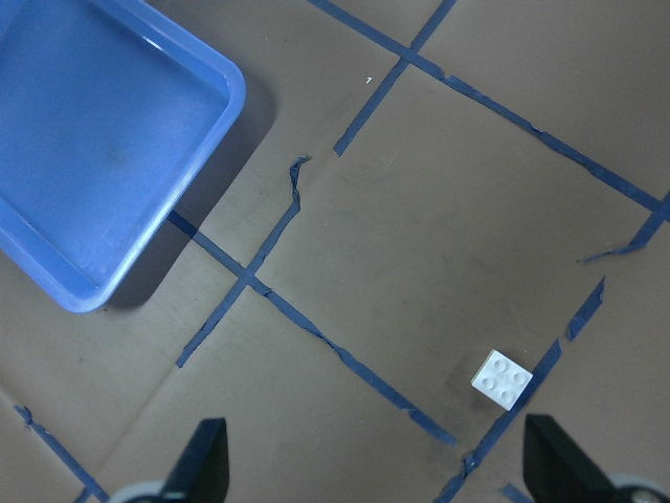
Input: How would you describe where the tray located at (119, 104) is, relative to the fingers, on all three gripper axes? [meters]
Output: 0.230 meters to the left, 0.174 meters up and 0.340 meters forward
